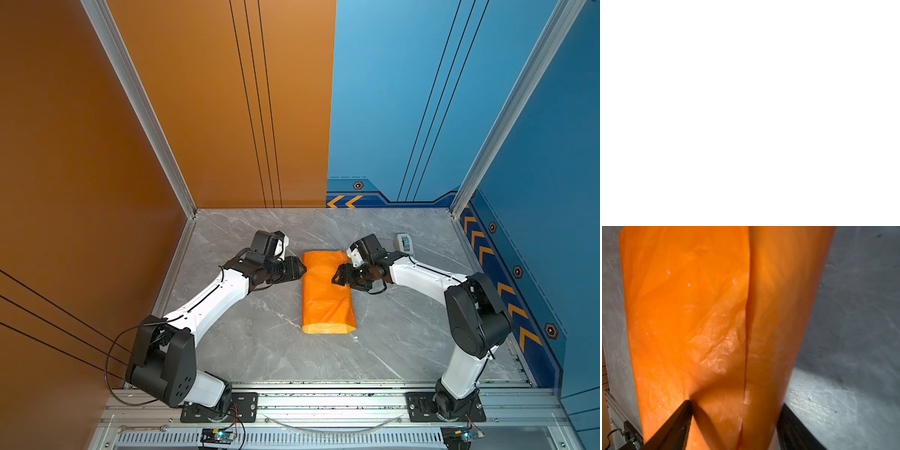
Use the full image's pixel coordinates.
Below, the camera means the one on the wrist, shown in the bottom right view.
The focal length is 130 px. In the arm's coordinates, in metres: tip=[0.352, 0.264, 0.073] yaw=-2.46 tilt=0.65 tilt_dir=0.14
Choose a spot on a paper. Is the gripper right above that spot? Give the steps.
Paper: at (693, 304)
Spot straight below the gripper: (731, 405)
Offset right in the image ≈ -0.010 m
Offset up in the image ≈ 0.069 m
Image right, in the arm's axes = (cos(yaw), sin(yaw)) = (cos(-2.46), sin(-2.46)) = (-0.777, -0.630)
Image up, in the arm's axes = (-sin(yaw), cos(yaw)) = (0.630, -0.777)
Move = offset right × image right + offset up × image up = -0.010 × (-0.777, -0.630) + 0.069 × (0.630, -0.777) = (0.051, -0.047) m
Goal = tip + move = (0.352, 0.264) + (0.051, -0.047) = (0.403, 0.217) m
Length of the move = √(0.051² + (-0.047)²) = 0.069 m
Lined up (within 0.02 m)? 0.069 ≥ 0.02, so no
